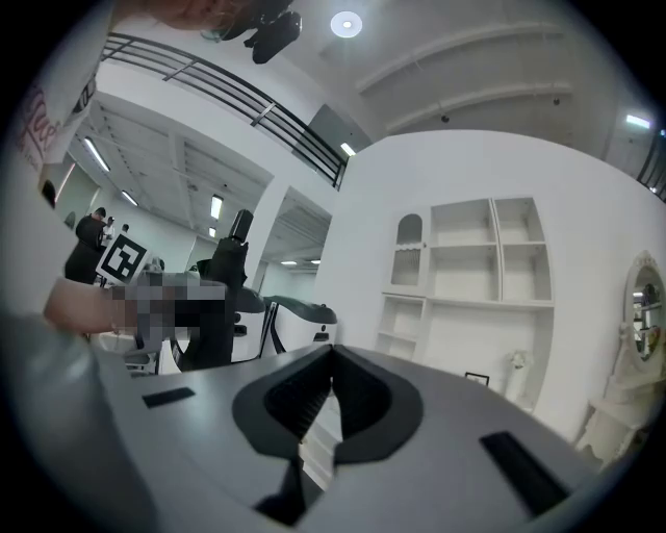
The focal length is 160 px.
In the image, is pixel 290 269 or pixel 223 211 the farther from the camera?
pixel 290 269

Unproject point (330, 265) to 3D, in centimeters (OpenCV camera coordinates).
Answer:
(-6.9, -2.0, 194.3)

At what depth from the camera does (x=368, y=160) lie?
2.139 m

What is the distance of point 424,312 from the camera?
2.644 ft

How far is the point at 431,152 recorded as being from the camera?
135.4 cm

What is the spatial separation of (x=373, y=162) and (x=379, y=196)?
0.782 metres

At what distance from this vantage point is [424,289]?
833 millimetres

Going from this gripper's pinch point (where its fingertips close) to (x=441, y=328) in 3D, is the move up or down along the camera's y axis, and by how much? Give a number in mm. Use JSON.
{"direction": "down", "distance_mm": 351}

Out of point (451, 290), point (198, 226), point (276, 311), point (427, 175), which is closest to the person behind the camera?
point (451, 290)

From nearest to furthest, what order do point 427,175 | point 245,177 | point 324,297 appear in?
point 427,175, point 324,297, point 245,177

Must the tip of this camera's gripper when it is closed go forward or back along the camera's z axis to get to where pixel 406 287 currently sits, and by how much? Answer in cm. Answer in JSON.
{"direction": "forward", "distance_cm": 80.7}

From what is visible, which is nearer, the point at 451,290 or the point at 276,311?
the point at 451,290

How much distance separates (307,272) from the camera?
588.8cm

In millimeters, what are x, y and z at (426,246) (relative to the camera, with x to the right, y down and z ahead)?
(569, -135, 905)

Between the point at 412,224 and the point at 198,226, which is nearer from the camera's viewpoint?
the point at 412,224

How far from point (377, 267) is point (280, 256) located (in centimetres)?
531.1

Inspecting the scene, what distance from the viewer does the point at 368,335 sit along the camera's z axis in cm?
126.6

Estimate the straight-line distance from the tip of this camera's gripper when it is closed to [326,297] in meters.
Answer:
1.728

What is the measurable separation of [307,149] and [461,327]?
119.18 inches

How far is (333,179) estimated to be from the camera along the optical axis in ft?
8.364

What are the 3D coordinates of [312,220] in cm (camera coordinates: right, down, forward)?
(-45.1, -92.3, 295.1)

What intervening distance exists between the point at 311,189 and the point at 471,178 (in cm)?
186.5

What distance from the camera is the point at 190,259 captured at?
5.267 metres

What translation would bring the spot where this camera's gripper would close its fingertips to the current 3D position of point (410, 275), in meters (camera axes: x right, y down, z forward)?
(0.472, -0.005, 0.815)

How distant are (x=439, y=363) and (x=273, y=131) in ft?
10.636

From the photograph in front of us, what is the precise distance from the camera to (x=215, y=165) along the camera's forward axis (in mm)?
1860

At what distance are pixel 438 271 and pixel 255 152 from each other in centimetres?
222.0
